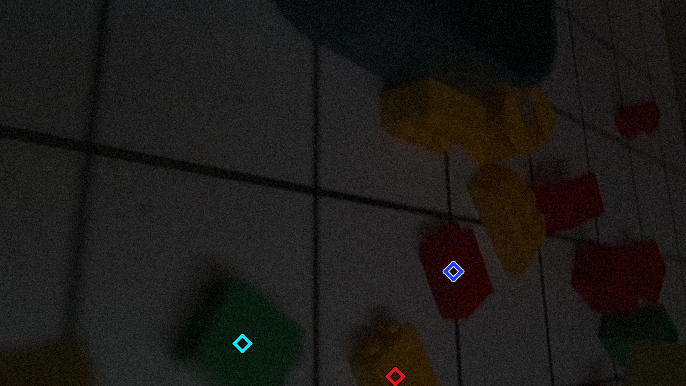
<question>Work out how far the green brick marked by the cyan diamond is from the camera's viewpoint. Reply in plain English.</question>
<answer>It's roughly 20.2 centimeters from the lens.</answer>
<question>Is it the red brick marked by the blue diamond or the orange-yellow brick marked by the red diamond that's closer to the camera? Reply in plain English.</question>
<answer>the orange-yellow brick</answer>
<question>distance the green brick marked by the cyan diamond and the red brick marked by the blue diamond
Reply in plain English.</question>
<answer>13.0 centimeters or so.</answer>
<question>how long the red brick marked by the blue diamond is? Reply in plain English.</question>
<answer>About 4.7 centimeters.</answer>
